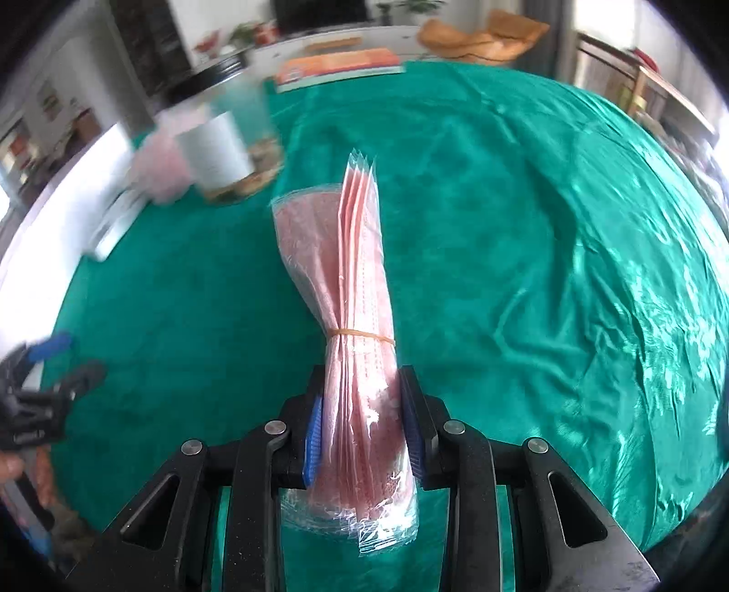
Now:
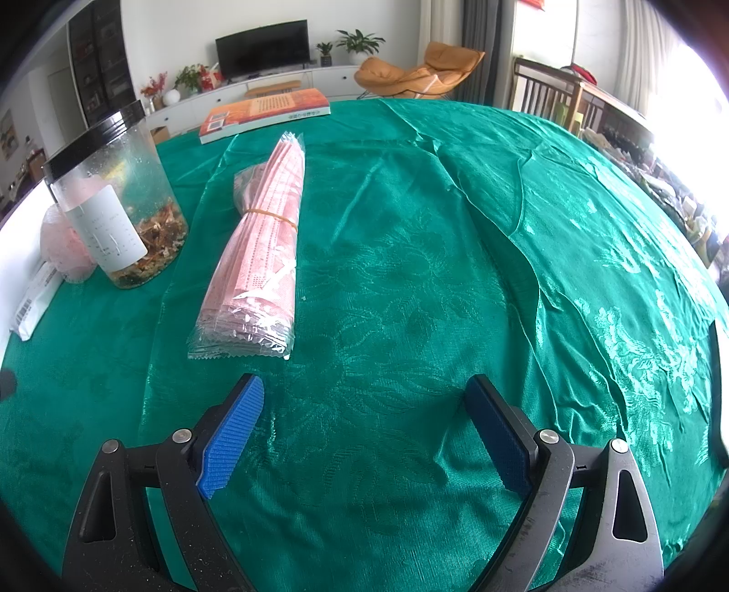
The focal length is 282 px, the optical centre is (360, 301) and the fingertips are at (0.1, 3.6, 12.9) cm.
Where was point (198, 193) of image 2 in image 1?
[287, 131]
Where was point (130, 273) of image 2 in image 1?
[231, 190]
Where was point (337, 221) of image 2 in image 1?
[418, 161]
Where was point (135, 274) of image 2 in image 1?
[235, 191]
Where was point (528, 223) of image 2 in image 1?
[575, 183]
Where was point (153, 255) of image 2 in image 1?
[255, 176]
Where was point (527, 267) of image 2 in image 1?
[570, 213]
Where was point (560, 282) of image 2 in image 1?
[598, 232]
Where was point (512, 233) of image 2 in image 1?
[560, 187]
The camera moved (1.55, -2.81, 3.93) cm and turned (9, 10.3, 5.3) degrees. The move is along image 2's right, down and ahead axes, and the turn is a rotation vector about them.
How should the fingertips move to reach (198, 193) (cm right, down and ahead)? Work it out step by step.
Same point in image 1: (287, 131)
Lens distortion: too large to triangulate
Estimated depth ≈ 22.4 cm
Right of the camera ≈ -15.6 cm
Down from the camera ≈ -10.4 cm
From the fingertips = (right, down, depth) − fingertips = (-15.6, -10.4, 22.4) − (0.1, 3.6, 12.9) = (-15.7, -14.0, 9.5) cm
Between the fingers? no
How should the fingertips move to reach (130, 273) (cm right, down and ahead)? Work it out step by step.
Same point in image 1: (231, 190)
Lens distortion: too large to triangulate
Estimated depth ≈ 14.5 cm
Right of the camera ≈ -15.8 cm
Down from the camera ≈ -1.9 cm
From the fingertips = (right, down, depth) − fingertips = (-15.8, -1.9, 14.5) − (0.1, 3.6, 12.9) = (-15.9, -5.5, 1.6) cm
Between the fingers? no
